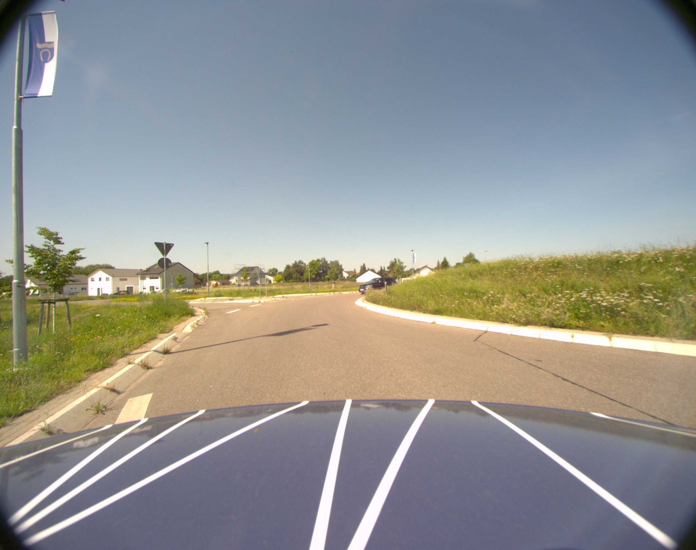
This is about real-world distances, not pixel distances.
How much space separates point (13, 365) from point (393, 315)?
29.3 ft

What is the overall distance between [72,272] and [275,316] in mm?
7577

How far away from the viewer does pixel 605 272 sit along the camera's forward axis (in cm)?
800

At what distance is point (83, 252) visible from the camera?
32.8 ft

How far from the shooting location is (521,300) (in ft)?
22.9

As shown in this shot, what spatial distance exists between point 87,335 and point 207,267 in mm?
24826

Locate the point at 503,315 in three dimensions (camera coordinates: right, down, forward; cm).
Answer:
(402, 99, 637)

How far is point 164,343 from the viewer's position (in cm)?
624

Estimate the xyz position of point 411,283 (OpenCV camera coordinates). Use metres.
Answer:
(3.43, 0.33, 13.58)

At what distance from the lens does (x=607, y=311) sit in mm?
5326

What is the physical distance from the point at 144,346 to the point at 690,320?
11220mm

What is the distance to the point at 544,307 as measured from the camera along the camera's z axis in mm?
6162

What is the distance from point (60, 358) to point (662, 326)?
11.6 metres

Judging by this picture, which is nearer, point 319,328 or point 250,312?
point 319,328

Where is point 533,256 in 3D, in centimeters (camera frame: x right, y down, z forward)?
(870, -100, 1155)

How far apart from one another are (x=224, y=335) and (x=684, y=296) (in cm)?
1128

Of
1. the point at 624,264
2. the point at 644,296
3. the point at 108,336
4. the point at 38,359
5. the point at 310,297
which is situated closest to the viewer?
the point at 38,359

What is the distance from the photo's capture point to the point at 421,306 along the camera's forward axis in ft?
29.8

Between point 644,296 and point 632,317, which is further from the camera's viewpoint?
point 644,296

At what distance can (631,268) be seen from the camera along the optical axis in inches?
320

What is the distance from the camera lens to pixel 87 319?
43.3ft

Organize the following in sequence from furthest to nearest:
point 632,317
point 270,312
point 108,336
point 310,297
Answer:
point 310,297 > point 270,312 > point 108,336 > point 632,317

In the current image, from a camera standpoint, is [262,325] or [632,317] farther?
[262,325]
